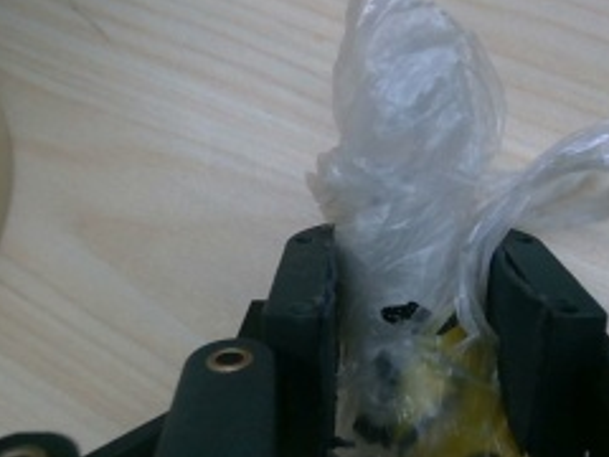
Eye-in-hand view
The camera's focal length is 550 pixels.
**How far into the scene is the spot at (x=518, y=92), counting from the camera? Reply in plain English.**
14.8 centimetres.

**How far into the scene is the spot at (x=305, y=407), counting from the camera? Reply in plain English.**
7.6 centimetres.

**How far into the scene is the spot at (x=143, y=107), counting from the camera? Reply in plain English.**
15.1 centimetres.

**How far into the scene is the spot at (x=85, y=311), counting from the camera? Reply in plain English.**
12.6 centimetres.

